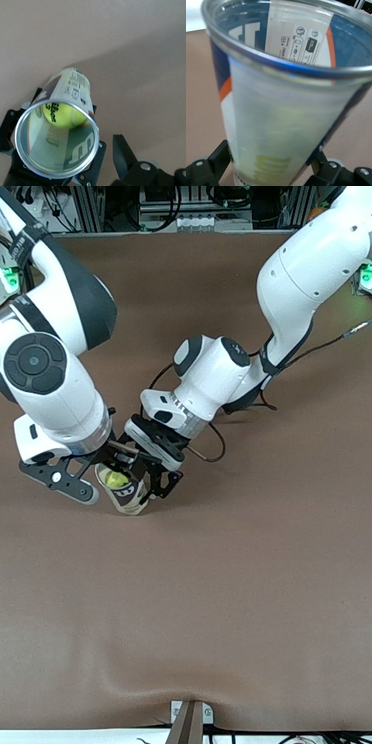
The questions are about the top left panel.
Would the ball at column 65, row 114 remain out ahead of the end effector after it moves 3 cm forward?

yes

